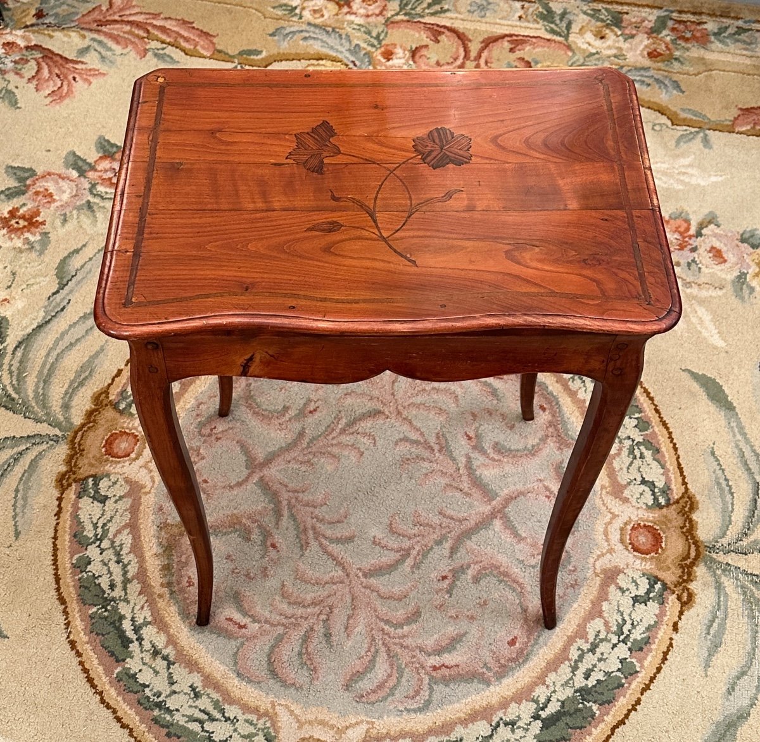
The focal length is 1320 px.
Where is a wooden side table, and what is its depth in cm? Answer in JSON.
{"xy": [387, 246], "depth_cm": 131.4}
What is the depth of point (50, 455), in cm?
178.4
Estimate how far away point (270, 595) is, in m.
1.665
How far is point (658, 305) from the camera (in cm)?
125.8
